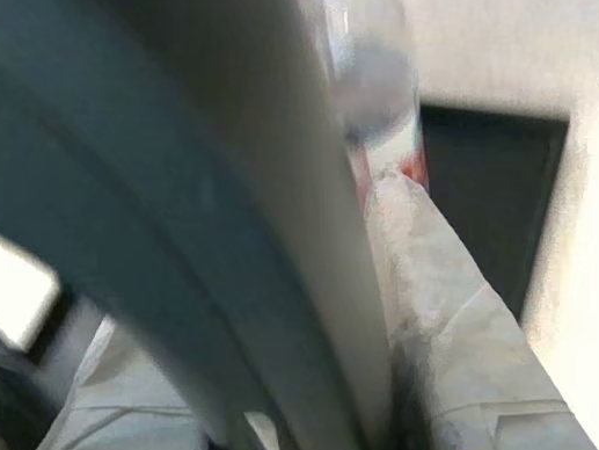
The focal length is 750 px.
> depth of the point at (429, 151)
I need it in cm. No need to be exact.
43 cm
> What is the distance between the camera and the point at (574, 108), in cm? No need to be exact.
44 cm
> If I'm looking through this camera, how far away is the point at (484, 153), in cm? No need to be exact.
42 cm
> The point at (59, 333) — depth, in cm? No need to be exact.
40 cm
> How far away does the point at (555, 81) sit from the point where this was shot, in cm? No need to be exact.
45 cm
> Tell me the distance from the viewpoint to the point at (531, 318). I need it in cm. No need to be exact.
36 cm
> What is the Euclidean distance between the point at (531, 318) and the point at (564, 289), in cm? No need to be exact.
2 cm
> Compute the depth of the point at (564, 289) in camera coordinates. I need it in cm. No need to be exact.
37 cm
